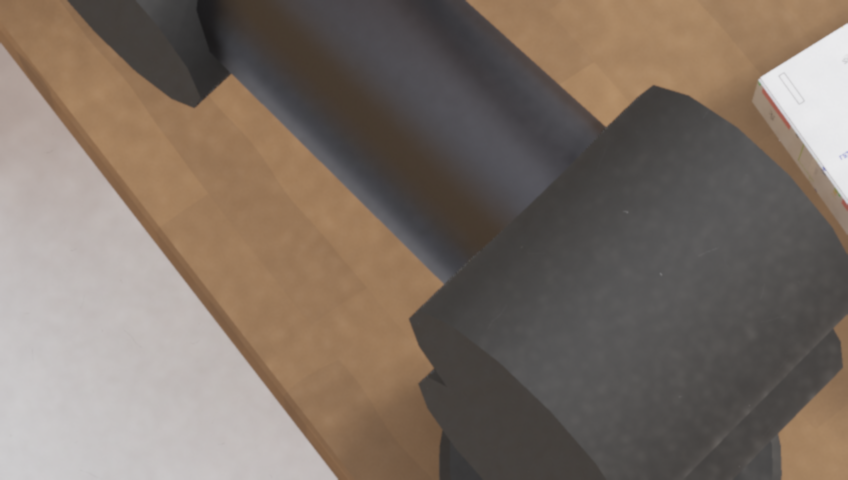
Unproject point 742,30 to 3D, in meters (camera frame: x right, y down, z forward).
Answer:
(0.133, -0.088, 1.393)

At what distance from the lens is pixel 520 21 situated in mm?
1393

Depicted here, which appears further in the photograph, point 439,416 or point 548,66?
point 548,66

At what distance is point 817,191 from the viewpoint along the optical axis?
4.495 ft

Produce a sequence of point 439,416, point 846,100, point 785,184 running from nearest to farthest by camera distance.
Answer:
point 785,184, point 439,416, point 846,100

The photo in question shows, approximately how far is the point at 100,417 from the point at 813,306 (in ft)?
3.22

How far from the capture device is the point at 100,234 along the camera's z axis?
2.05 metres

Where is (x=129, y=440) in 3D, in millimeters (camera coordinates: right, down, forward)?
(-178, 121, 2007)

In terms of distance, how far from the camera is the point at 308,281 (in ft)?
4.46

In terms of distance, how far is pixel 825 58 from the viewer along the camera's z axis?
4.461ft

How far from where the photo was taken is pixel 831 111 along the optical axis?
1353 millimetres

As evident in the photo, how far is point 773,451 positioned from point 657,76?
0.18m

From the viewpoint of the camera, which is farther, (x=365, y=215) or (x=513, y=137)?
(x=365, y=215)

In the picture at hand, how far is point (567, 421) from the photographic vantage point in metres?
1.05

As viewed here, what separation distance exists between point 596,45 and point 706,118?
1.011 ft

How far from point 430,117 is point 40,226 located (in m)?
0.95

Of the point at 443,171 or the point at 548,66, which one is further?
the point at 548,66

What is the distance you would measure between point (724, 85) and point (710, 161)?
1.027ft

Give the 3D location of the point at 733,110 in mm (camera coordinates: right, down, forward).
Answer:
(129, -54, 1382)

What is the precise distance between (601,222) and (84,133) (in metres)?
0.36

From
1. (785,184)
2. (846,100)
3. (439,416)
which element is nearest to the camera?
(785,184)

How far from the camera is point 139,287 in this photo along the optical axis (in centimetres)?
203.6

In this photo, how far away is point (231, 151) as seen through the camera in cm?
137.6
